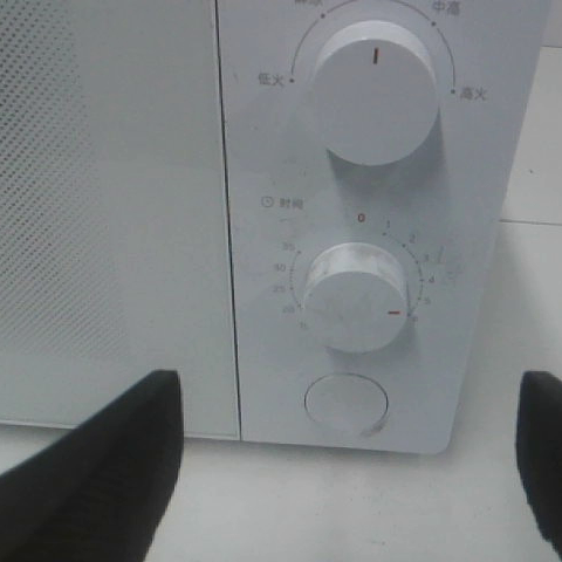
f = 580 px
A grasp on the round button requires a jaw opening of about 3.6 cm.
